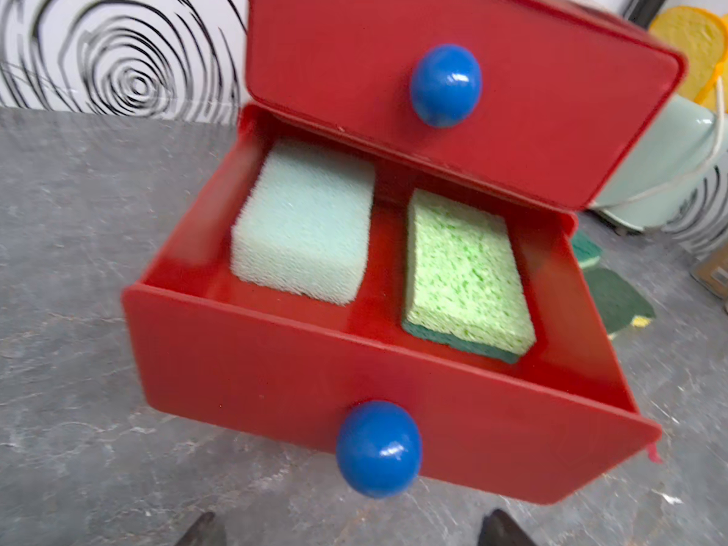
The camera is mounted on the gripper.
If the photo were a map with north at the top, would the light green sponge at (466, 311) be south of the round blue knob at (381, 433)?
No.
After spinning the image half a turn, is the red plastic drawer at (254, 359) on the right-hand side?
Yes.
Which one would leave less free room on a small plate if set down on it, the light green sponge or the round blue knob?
The light green sponge.
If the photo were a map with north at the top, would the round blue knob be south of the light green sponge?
Yes.
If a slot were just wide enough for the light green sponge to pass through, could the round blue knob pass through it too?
Yes.
